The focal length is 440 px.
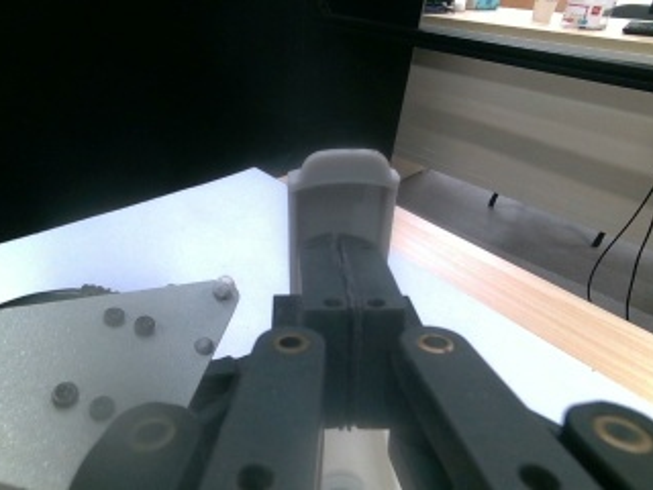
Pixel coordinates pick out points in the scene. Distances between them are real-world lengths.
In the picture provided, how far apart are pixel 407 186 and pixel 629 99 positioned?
101.4 cm

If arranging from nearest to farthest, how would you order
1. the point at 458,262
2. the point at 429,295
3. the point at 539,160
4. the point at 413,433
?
the point at 413,433
the point at 429,295
the point at 458,262
the point at 539,160

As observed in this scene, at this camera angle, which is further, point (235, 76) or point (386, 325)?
point (235, 76)

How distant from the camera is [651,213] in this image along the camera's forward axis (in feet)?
3.942

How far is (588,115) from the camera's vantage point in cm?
121.8

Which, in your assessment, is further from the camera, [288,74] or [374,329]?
[288,74]

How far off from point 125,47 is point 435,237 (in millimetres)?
539

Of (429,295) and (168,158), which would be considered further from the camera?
(168,158)

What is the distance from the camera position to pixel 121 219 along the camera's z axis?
0.430m

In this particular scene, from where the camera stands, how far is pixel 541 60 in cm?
92.1

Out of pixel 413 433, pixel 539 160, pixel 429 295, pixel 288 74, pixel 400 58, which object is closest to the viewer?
pixel 413 433

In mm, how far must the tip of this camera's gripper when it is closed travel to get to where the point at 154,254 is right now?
310

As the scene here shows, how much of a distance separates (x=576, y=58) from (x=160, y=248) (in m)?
0.873

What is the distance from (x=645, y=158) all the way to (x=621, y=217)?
173 millimetres

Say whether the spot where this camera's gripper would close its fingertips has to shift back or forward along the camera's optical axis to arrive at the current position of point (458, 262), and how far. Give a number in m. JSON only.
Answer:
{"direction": "forward", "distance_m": 0.328}

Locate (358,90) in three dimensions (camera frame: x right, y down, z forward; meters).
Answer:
(0.077, -0.383, 1.110)

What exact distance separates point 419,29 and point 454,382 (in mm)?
1155

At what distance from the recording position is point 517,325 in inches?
13.22

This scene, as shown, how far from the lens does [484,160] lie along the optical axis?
1.482 meters

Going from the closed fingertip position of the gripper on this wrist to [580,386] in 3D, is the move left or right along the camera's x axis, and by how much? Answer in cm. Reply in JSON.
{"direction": "right", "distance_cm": 16.0}

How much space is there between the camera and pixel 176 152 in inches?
31.12

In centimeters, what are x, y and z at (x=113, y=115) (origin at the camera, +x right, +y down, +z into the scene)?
(-33.8, -20.6, 67.7)

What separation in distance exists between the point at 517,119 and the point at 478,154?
169 mm

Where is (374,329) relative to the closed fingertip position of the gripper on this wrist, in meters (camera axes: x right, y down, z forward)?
(0.008, 0.007, -0.033)

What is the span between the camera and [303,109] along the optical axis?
987mm

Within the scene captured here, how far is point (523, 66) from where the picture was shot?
952 millimetres

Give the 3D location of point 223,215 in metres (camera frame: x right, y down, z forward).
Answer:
(-0.105, -0.030, 0.445)
